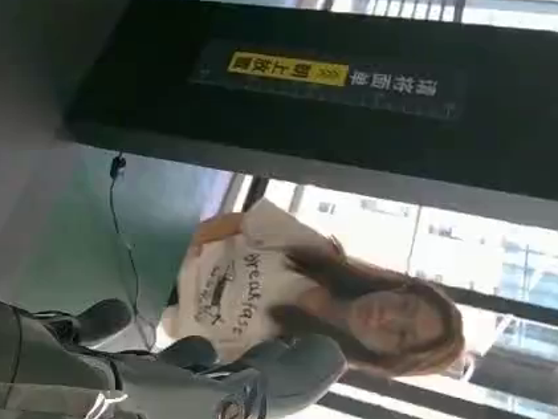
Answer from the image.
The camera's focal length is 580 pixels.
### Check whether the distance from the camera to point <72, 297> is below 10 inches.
no

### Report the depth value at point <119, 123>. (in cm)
43.4

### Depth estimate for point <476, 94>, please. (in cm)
41.5

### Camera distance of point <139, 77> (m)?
0.454

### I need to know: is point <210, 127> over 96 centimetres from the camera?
no

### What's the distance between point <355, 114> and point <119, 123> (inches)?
7.0

